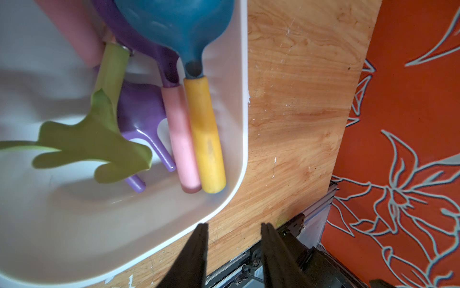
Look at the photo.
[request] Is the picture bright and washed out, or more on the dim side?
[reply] It's on the dim side, with soft shadows inside the container and darker areas near the edges.
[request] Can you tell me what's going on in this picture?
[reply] A white container holding several colourful tools sits on a wooden surface, next to an orange-red area patterned with pale floral outlines. The tools include a green pronged one and others with pink and yellow handles. Dark gripper fingers reach in from the bottom edge.
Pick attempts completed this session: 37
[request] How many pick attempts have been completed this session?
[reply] 37 pick attempts have been completed this session.
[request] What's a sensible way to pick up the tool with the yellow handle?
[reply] Grip it around the middle of the yellow handle and lift slowly, since it lies right beside a pink handle and could catch on its neighbours.
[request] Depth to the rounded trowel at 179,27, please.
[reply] 3.8 inches
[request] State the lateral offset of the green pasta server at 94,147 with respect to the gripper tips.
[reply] left 3.3 inches
